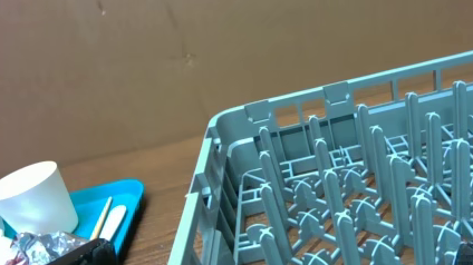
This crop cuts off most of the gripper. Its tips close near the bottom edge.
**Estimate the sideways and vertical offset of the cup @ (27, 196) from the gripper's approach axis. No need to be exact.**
28 cm to the left; 16 cm down

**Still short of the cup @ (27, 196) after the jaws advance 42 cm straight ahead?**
no

